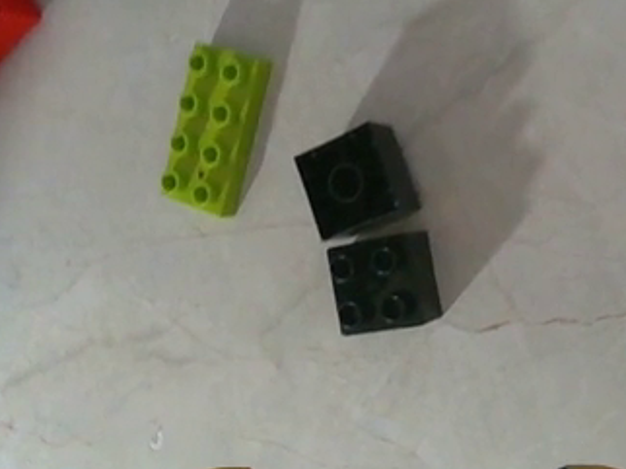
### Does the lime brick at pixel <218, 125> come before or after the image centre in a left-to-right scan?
before

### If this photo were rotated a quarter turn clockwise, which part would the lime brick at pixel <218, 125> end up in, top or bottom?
top

